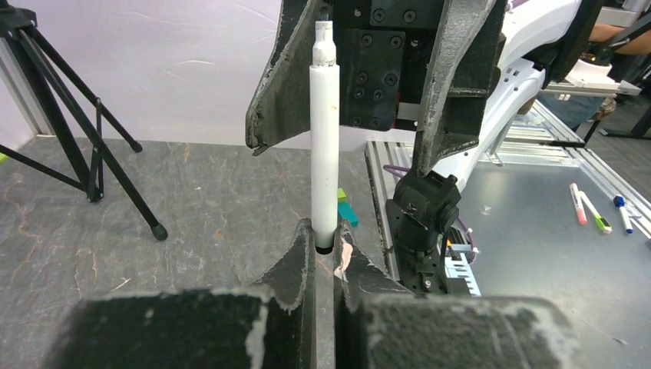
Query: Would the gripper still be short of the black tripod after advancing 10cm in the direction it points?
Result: yes
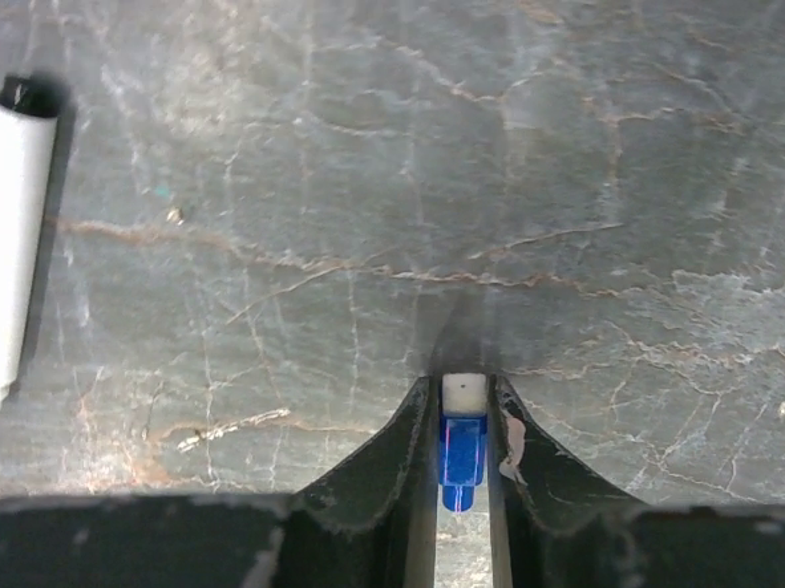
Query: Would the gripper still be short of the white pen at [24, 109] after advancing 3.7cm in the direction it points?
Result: no
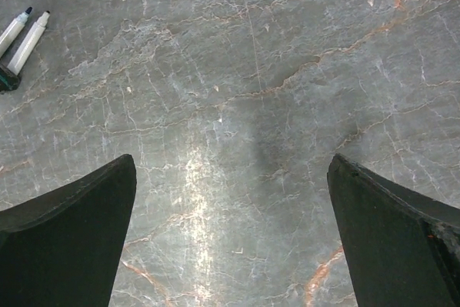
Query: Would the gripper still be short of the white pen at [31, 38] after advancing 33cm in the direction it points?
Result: no
